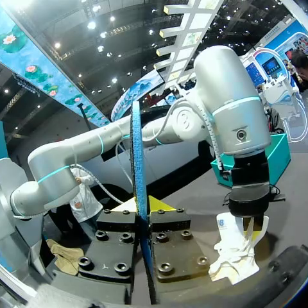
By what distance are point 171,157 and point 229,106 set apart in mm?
2566

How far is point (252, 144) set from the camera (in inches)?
6.18

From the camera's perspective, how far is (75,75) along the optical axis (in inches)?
169.74

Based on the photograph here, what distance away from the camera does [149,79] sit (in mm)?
6370

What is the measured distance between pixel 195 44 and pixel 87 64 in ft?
18.367

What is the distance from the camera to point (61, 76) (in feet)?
12.518

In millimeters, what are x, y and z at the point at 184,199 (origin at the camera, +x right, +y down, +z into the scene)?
(195, 285, 813)

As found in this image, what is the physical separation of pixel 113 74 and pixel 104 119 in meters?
2.360

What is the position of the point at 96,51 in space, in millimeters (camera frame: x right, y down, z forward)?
(-2201, -4034, 3837)

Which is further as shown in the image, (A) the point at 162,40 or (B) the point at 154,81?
(B) the point at 154,81

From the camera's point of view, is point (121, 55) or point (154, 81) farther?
point (154, 81)

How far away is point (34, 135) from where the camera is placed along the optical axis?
5.074 m

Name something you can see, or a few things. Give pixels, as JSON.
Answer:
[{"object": "white shoe", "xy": [233, 251]}, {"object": "insole", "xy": [137, 147]}]

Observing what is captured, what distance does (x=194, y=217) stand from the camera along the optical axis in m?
0.585

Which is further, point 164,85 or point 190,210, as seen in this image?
point 164,85

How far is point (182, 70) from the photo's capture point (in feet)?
21.965

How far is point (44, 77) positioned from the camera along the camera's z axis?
3.297 metres

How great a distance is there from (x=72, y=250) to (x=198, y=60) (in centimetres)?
203.1
